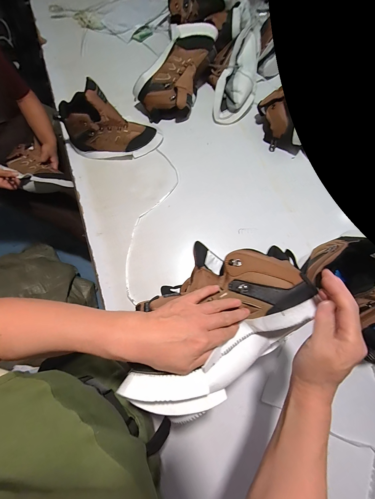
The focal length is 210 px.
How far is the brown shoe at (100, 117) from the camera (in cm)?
62.4
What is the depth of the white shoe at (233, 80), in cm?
68.9
